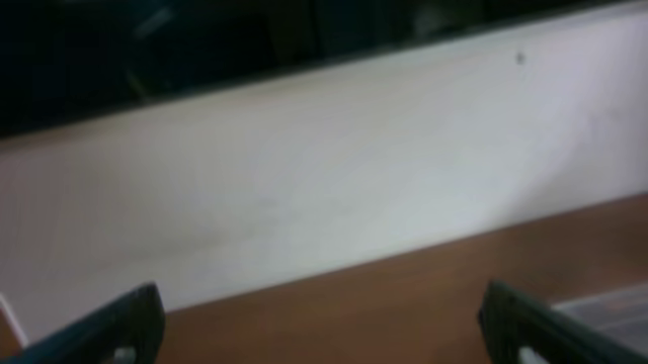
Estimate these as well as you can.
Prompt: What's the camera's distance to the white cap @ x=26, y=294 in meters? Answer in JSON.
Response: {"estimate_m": null}

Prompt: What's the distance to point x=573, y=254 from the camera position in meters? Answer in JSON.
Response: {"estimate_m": 0.462}

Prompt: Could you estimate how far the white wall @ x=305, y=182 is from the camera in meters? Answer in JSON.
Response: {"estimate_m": 0.493}

